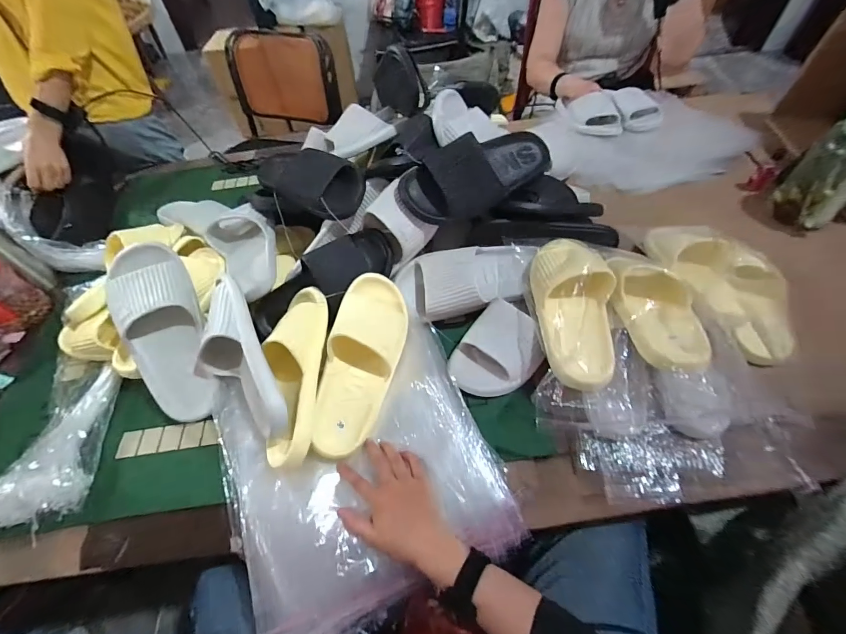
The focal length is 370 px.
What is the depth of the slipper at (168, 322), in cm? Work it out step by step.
Opposite edges: (133, 245), (192, 422)
True size across the line of sight ≈ 27.9 cm
Apparent size = sqrt((192 - 133)^2 + (422 - 245)^2) = 187 px
Depth = focal length * true size / apparent size = 370 * 27.9 / 187 = 55.2 cm
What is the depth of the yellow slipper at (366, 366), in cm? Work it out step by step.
Opposite edges: (390, 279), (324, 458)
True size across the line of sight ≈ 27.6 cm
Apparent size = sqrt((390 - 324)^2 + (458 - 279)^2) = 191 px
Depth = focal length * true size / apparent size = 370 * 27.6 / 191 = 53.5 cm
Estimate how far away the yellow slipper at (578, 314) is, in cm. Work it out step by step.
Opposite edges: (572, 240), (572, 388)
True size across the line of sight ≈ 22.3 cm
Apparent size = 388 - 240 = 148 px
Depth = focal length * true size / apparent size = 370 * 22.3 / 148 = 55.8 cm
